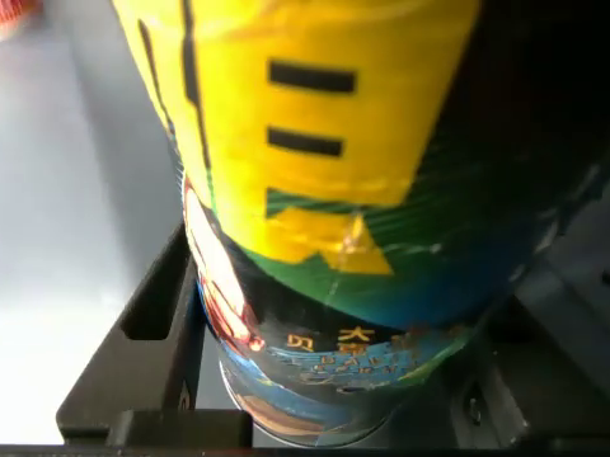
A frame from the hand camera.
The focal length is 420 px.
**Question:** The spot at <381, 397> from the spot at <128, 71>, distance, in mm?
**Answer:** About 282 mm

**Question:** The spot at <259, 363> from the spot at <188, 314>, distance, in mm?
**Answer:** About 19 mm

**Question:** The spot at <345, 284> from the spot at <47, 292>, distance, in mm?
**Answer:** About 187 mm

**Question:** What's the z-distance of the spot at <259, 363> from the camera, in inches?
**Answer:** About 3.1 in

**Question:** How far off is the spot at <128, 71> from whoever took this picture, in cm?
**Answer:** About 28.4 cm

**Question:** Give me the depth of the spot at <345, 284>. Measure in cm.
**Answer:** About 5.5 cm

